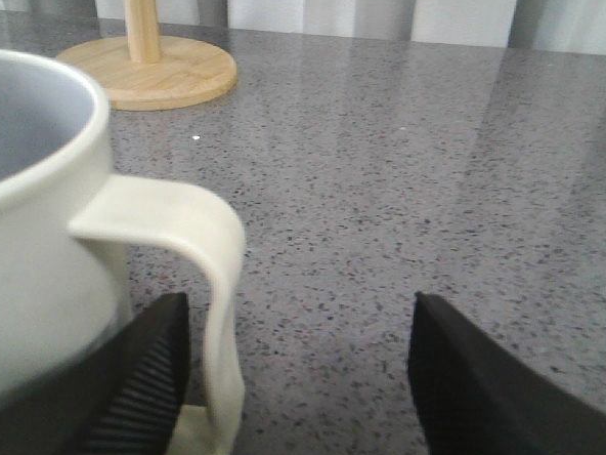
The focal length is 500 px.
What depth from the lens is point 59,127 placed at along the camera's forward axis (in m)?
0.122

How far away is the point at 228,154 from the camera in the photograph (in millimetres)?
289

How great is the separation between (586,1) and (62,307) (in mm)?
542

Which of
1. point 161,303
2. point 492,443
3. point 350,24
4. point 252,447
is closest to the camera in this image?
point 492,443

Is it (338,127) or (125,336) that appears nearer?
(125,336)

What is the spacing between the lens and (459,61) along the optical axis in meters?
0.455

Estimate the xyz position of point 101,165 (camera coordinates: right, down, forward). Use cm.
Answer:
(-3.7, -1.1, 9.2)

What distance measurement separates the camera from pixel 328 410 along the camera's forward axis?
159 millimetres

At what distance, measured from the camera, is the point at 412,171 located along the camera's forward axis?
28.6 centimetres

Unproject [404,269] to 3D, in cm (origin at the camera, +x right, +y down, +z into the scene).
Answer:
(4.3, 1.8, 21.6)

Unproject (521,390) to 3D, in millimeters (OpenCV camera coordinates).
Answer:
(33, 24, 77)

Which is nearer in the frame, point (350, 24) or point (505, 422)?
point (505, 422)

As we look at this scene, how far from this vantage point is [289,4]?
0.488m

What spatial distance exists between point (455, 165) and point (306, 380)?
0.582 ft

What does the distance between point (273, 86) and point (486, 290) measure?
0.237 m

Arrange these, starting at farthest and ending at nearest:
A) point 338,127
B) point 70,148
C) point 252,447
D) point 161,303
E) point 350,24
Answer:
point 350,24 → point 338,127 → point 252,447 → point 161,303 → point 70,148

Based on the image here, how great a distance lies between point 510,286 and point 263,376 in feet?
0.364

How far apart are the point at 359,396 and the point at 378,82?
0.295 m

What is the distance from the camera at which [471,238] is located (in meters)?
0.238

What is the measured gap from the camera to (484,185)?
0.913ft

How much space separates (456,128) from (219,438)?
27.5 cm

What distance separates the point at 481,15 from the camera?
1.583 feet
